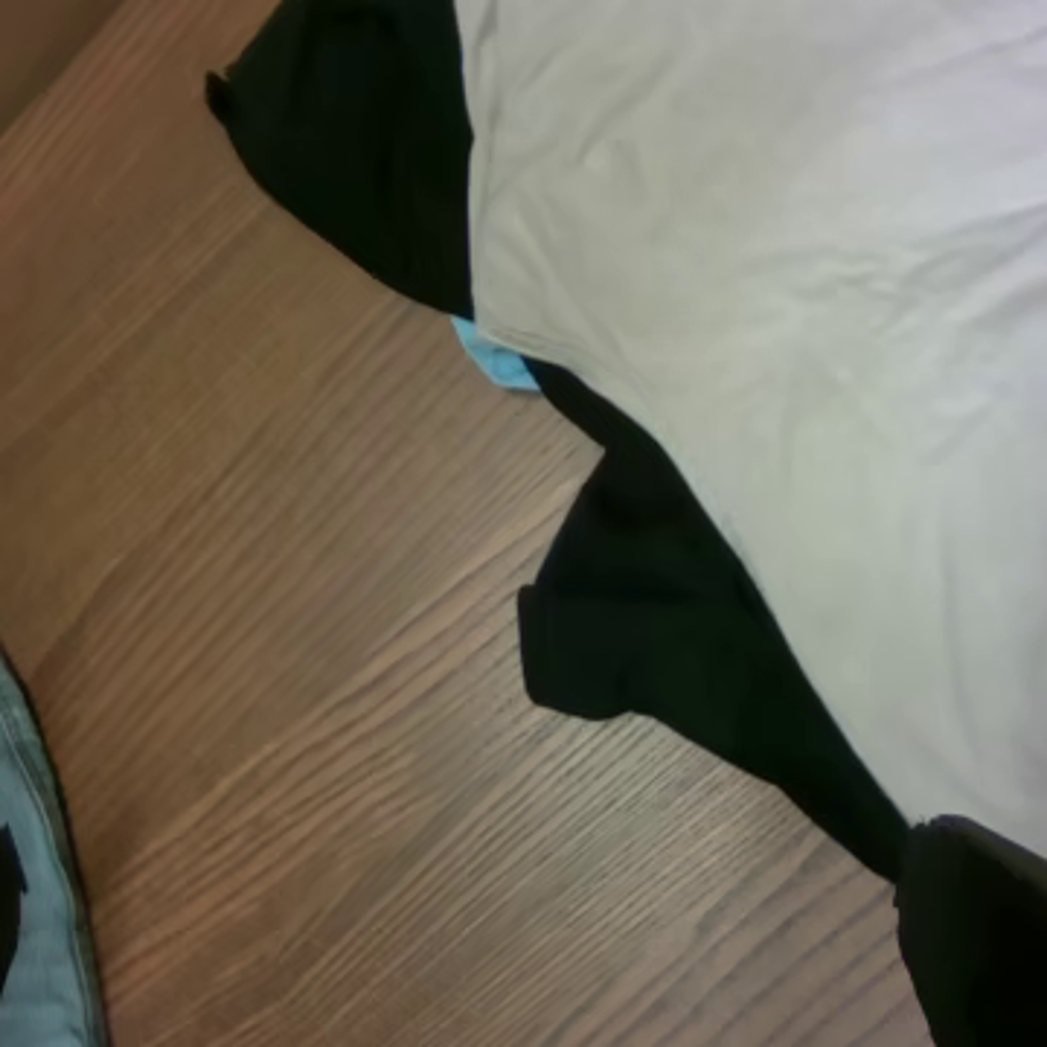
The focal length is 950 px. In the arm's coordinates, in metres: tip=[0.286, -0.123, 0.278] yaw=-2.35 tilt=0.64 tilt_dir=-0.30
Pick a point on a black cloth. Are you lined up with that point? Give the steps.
Black cloth: at (650, 638)
Where the gripper would land if it went straight down: (692, 705)
Offset right in the image ≈ -0.014 m
Offset up in the image ≈ 0.024 m
Image right, in the arm's axes = (cos(yaw), sin(yaw)) = (cos(-2.35), sin(-2.35)) = (-0.703, -0.711)
Image up, in the arm's axes = (-sin(yaw), cos(yaw)) = (0.711, -0.703)
Move = offset right × image right + offset up × image up = -0.014 × (-0.703, -0.711) + 0.024 × (0.711, -0.703) = (0.027, -0.007) m
Target = tip + move = (0.286, -0.123) + (0.027, -0.007) = (0.313, -0.130) m
Length of the move = √(0.027² + (-0.007)²) = 0.028 m
Lined up (within 0.02 m)? 0.028 ≥ 0.02, so no
